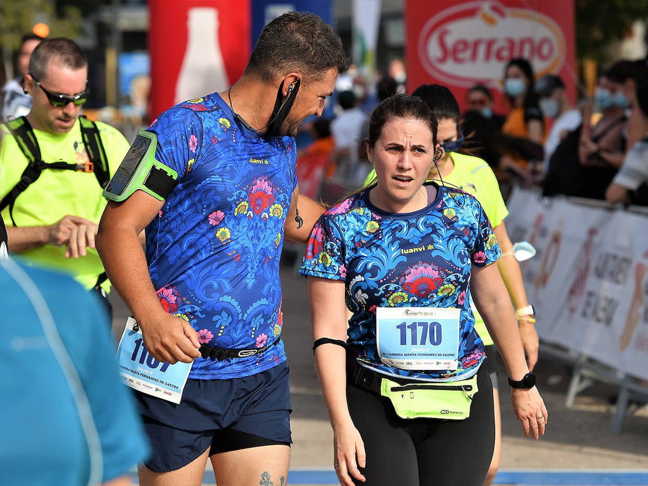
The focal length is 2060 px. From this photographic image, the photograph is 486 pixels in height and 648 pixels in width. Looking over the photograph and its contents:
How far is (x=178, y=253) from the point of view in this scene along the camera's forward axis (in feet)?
21.7

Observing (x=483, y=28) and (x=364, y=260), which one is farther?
(x=483, y=28)

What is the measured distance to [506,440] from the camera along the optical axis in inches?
516

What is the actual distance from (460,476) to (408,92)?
1279 cm

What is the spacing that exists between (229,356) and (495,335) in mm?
1162

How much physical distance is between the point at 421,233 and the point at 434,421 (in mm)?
642

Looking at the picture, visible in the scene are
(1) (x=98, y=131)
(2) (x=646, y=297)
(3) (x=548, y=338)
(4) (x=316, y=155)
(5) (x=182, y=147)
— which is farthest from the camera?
(4) (x=316, y=155)

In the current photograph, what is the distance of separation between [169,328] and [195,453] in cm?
74

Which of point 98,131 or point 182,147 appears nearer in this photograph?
point 182,147

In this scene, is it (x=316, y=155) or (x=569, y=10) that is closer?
(x=569, y=10)

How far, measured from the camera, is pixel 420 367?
270 inches

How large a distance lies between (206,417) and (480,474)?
1000mm

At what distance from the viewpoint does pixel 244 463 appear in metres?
6.74

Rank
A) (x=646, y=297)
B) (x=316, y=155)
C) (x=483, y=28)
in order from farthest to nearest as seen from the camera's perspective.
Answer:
(x=316, y=155) > (x=483, y=28) > (x=646, y=297)

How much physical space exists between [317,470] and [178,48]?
11.2m

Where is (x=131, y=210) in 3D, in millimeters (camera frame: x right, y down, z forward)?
(-598, -100, 6387)

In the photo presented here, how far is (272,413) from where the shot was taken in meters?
6.90

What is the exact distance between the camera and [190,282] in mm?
6585

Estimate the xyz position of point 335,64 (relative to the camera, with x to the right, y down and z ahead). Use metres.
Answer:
(0.04, -0.61, 7.03)

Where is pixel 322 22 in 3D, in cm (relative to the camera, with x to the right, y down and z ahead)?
(-1, -75, 704)

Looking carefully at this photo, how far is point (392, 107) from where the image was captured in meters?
7.19

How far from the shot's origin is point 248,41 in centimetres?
2385

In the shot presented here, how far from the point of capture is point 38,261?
918 centimetres
